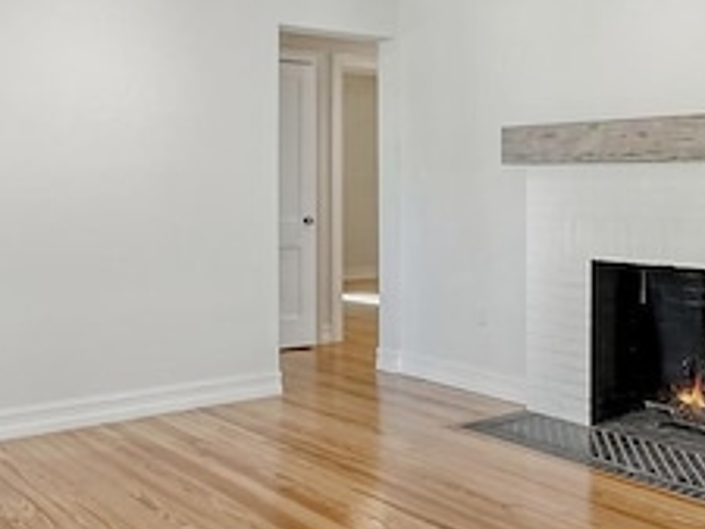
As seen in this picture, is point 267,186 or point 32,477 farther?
point 267,186

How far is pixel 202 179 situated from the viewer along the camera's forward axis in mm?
5186

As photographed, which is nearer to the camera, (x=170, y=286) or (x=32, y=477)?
(x=32, y=477)

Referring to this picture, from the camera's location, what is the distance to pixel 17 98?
456 cm

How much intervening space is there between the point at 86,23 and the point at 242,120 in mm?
1016

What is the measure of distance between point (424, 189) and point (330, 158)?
4.55ft

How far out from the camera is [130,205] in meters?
4.95

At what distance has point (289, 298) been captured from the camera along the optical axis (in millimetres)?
7025

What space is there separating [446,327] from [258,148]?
1.60 m

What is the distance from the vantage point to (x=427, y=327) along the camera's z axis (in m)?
5.93

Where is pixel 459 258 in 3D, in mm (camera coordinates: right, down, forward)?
(661, -59, 5665)

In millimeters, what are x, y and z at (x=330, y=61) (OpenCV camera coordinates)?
(-157, -1590, 7058)

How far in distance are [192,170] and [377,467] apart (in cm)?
200

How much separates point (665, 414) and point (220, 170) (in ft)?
8.87

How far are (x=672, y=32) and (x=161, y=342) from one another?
3.07 metres

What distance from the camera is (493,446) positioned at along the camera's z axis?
441 centimetres

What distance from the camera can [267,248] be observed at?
18.0ft

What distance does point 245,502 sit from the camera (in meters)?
3.69

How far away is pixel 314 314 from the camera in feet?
23.4

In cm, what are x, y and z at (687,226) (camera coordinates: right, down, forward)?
(153, -18, 416)
